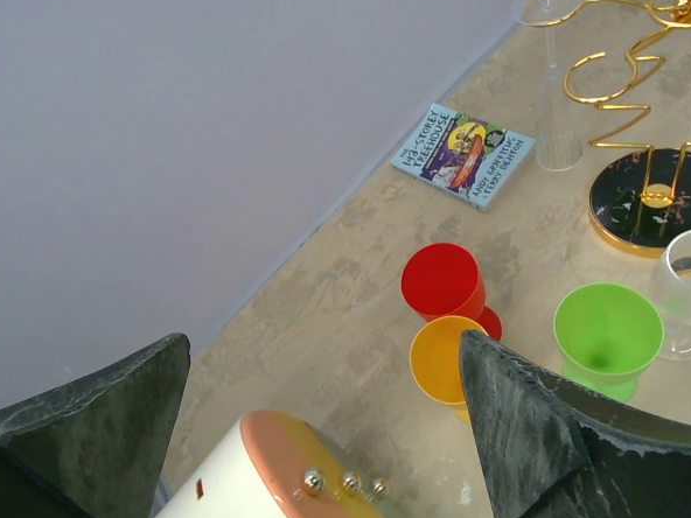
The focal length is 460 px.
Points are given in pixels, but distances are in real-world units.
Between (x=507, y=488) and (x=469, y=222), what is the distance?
1.977 feet

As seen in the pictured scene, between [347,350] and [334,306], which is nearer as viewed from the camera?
[347,350]

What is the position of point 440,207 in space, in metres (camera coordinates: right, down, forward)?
(0.150, -0.081, 0.715)

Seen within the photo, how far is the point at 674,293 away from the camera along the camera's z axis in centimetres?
37.7

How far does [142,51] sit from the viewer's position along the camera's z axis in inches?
20.33

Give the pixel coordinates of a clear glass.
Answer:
(558, 98)

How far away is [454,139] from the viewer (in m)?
0.740

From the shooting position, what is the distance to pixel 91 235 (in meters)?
0.583

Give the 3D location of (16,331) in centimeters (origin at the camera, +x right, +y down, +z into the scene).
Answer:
(-42.9, 9.5, 58.6)

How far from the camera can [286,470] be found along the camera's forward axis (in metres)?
0.376

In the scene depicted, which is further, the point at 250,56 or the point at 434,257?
the point at 250,56

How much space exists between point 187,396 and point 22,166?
422 mm

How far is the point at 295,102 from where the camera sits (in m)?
0.668

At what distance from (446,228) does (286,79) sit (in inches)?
12.51

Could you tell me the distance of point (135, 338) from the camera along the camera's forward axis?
702mm

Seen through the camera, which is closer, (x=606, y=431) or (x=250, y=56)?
(x=606, y=431)

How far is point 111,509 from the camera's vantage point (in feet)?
0.319

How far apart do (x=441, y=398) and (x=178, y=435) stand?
481 millimetres
